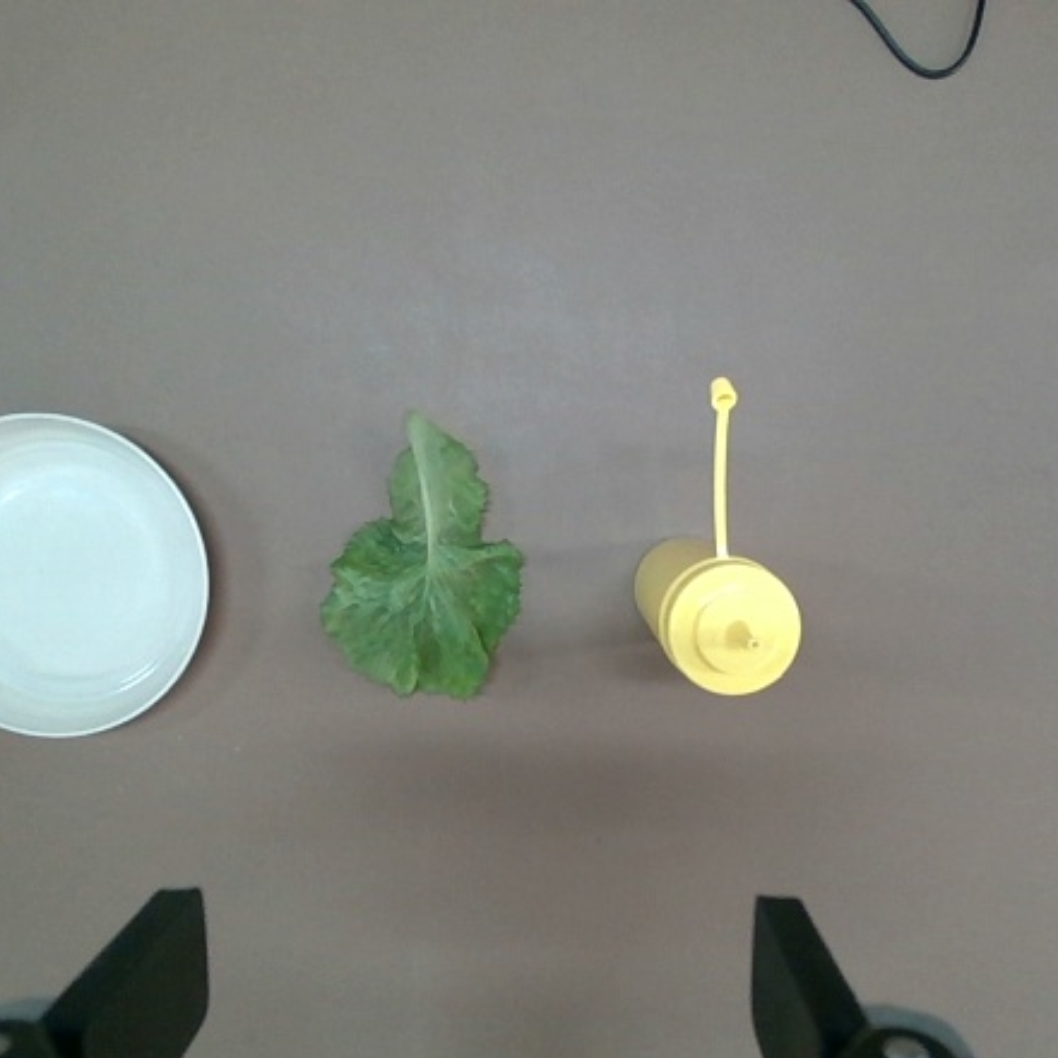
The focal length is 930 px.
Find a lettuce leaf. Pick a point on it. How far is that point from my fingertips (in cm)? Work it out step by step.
Where the fingertips would meet: at (487, 920), depth ~ 16.4 cm
Lettuce leaf: at (424, 602), depth ~ 57.4 cm
Ahead = object depth - fingertip depth = 57.4 - 16.4 = 41.0 cm
Right of the fingertips ~ -6.6 cm
Down from the fingertips ~ -4.7 cm
Total distance = sqrt(ahead**2 + right**2 + down**2) = sqrt(41.0**2 + (-6.6)**2 + (-4.7)**2) = 41.8 cm
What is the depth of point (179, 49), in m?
0.55
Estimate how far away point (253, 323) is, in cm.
56.8
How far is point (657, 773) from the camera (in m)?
0.60
